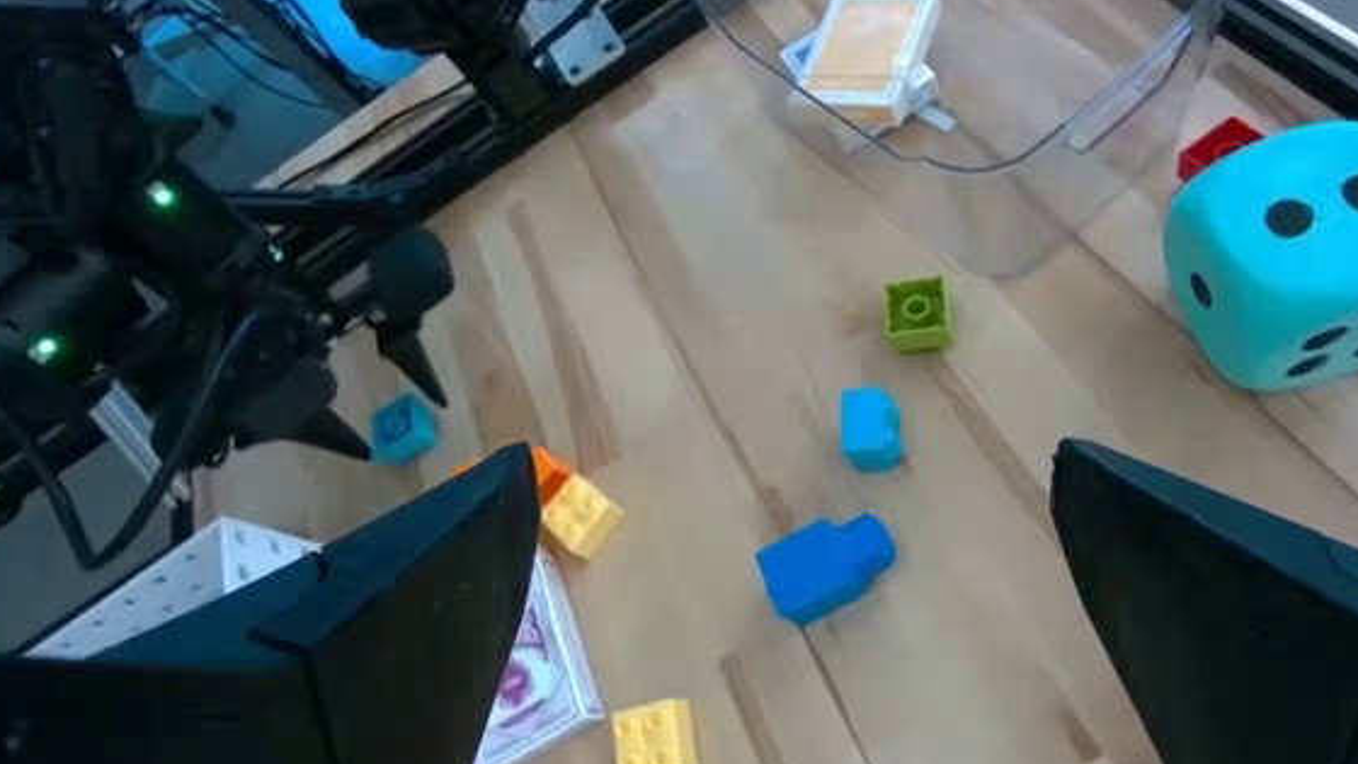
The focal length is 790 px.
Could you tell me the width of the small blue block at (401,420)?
approximately 0.041 m
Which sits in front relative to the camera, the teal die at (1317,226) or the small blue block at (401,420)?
the teal die
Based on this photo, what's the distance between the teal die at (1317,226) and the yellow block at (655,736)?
approximately 0.342 m
